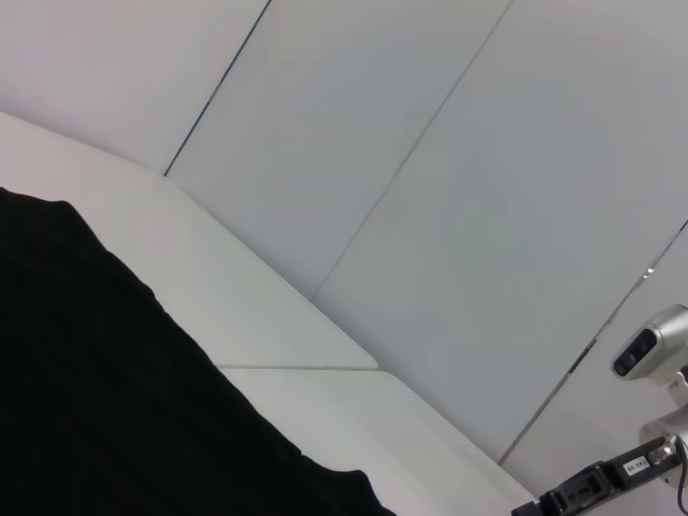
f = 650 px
Length of the straight line joining point x=244, y=259 and the grey panelled wall seen at x=452, y=160?
A. 1146 mm B. 631 mm C. 192 mm D. 348 mm
D. 348 mm
what's the real distance point x=233, y=443 to point x=534, y=406
A. 525 mm B. 798 mm
A. 525 mm
How far is point x=109, y=70 away from point x=512, y=85?
A. 601 mm B. 995 mm
A. 601 mm
Give the 3D distance separating point x=297, y=273 and point x=564, y=201.
A. 423 mm B. 284 mm C. 631 mm D. 942 mm
A. 423 mm
Which lies at a shorter distance from the camera: point x=233, y=443 or point x=564, y=201?
A. point x=233, y=443 B. point x=564, y=201
A. point x=233, y=443
What distance separates the grey panelled wall seen at x=452, y=160 from the camera?
A. 1877 mm B. 967 mm
B. 967 mm
